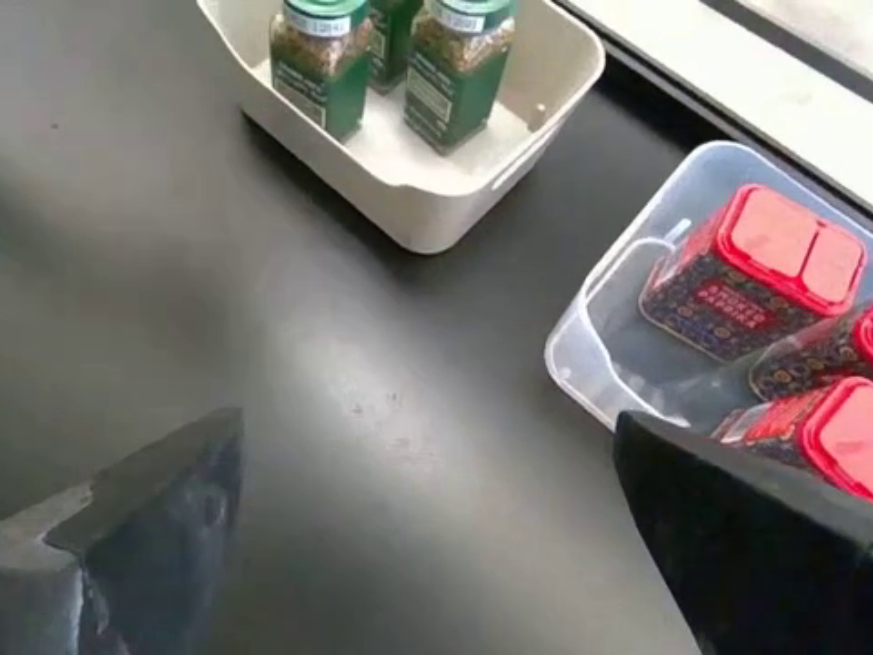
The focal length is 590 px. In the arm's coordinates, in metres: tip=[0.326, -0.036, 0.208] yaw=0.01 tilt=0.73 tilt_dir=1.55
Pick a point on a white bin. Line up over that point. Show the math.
White bin: at (426, 193)
Going straight down, the gripper lands at: (388, 515)
Gap right in the image ≈ 0.015 m
Gap up in the image ≈ 0.142 m
Image right, in the arm's axes = (cos(yaw), sin(yaw)) = (cos(0.01), sin(0.01)) = (1.000, 0.010)
Image up, in the arm's axes = (-sin(yaw), cos(yaw)) = (-0.010, 1.000)
Move = gap right × image right + gap up × image up = 0.015 × (1.000, 0.010) + 0.142 × (-0.010, 1.000) = (0.014, 0.142) m
Target = tip + move = (0.326, -0.036) + (0.014, 0.142) = (0.340, 0.106) m
Length of the move = √(0.014² + 0.142²) = 0.143 m
Already lined up (within 0.02 m)? 0.143 ≥ 0.02, so no
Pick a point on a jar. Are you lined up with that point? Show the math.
Jar: at (321, 28)
Going straight down, the gripper lands at: (388, 515)
Gap right in the image ≈ -0.037 m
Gap up in the image ≈ 0.215 m
Image right, in the arm's axes = (cos(yaw), sin(yaw)) = (cos(0.01), sin(0.01)) = (1.000, 0.010)
Image up, in the arm's axes = (-sin(yaw), cos(yaw)) = (-0.010, 1.000)
Move = gap right × image right + gap up × image up = -0.037 × (1.000, 0.010) + 0.215 × (-0.010, 1.000) = (-0.039, 0.215) m
Target = tip + move = (0.326, -0.036) + (-0.039, 0.215) = (0.287, 0.179) m
Length of the move = √((-0.039)² + 0.215²) = 0.219 m
Lined up (within 0.02 m)? 0.219 ≥ 0.02, so no
